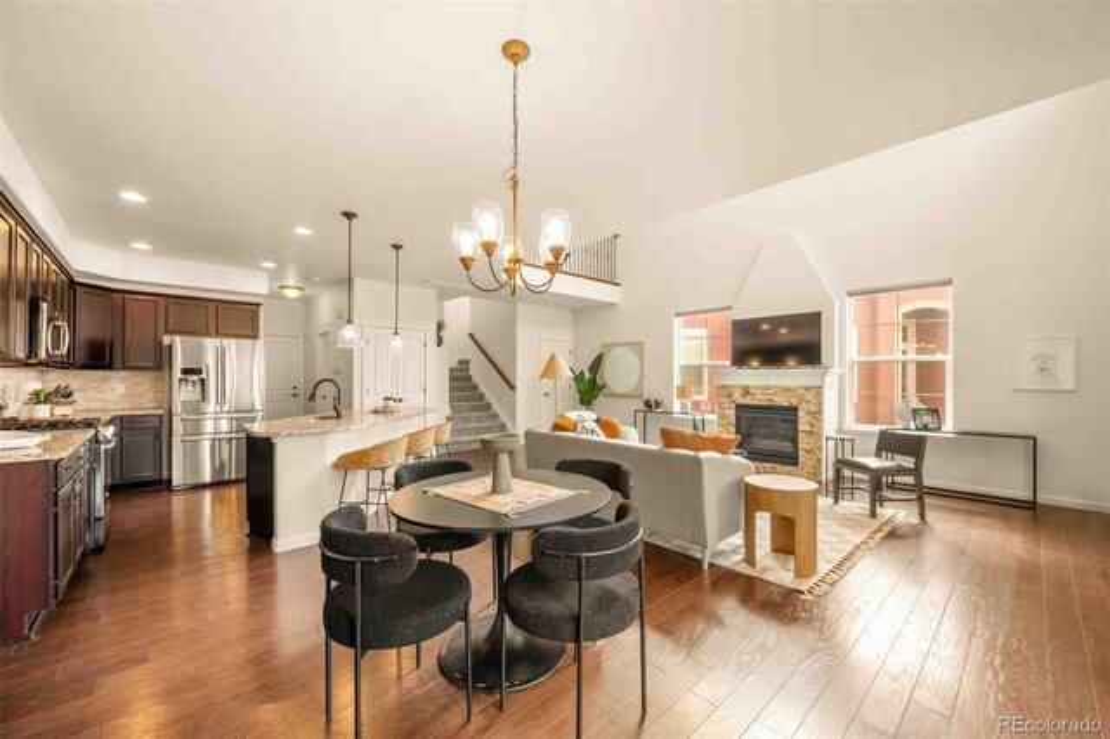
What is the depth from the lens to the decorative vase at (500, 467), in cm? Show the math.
Edges: (497, 433), (509, 493)
True size across the view ≈ 29.1 cm
Apparent size = √((509 - 497)² + (493 - 433)²) = 61 px
Focal length ≈ 470 px
Depth = focal length × true size / apparent size = 470 × 29.1 / 61 = 224.2 cm
